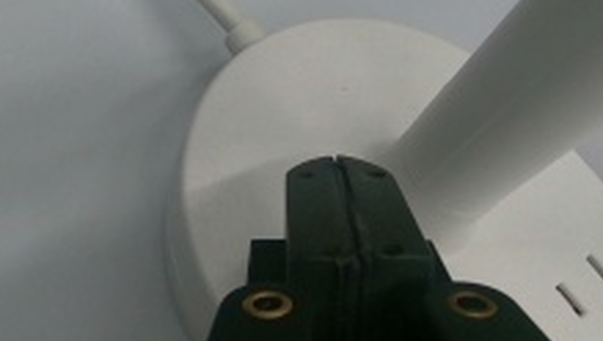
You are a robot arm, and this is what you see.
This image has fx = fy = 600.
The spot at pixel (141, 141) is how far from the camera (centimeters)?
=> 15.1
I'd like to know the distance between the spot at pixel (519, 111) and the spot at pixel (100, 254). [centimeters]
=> 9.4
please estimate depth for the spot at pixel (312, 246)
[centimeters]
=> 7.9
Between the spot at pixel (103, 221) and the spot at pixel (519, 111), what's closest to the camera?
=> spot at pixel (519, 111)
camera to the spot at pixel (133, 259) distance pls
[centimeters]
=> 13.6
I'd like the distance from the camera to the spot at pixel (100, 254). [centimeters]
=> 13.4
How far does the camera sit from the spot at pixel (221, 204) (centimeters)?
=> 11.6
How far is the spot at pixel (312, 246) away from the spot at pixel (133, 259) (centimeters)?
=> 7.0
